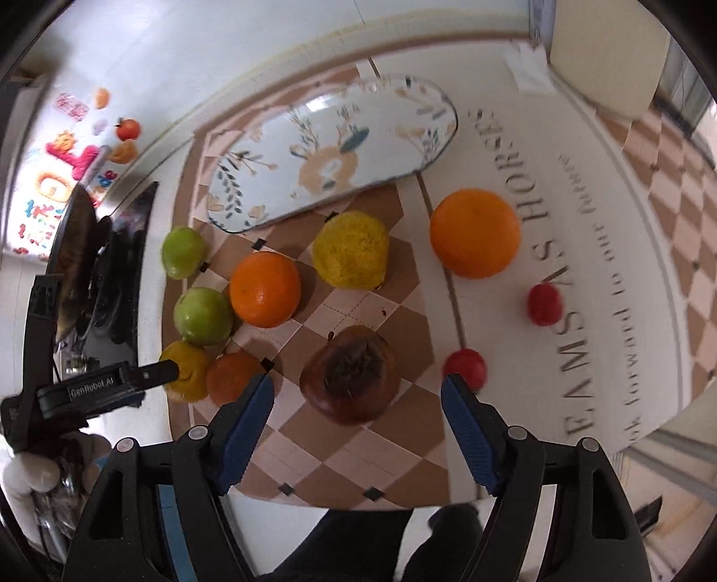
Suppose the left side of the image were blacked out. Would the small red fruit near (x=543, y=297) be hidden?
no

If you read the image row by row starting at the bottom edge, which of the dark brown fruit near (x=349, y=380) or the yellow fruit near (x=349, y=253) comes up first?
the dark brown fruit

Holding which one near the lens would let the robot see less of the scene, the yellow fruit near (x=349, y=253) or the small red fruit near (x=543, y=297)?
the yellow fruit

Which sideways nudge to the small red fruit near (x=543, y=297) is the risky one with the yellow fruit near (x=349, y=253) nearby, right or left from the camera's view?
left

When grasped by the same hand, would the small red fruit near (x=543, y=297) stick out further from the fingers than the yellow fruit near (x=349, y=253)?
no

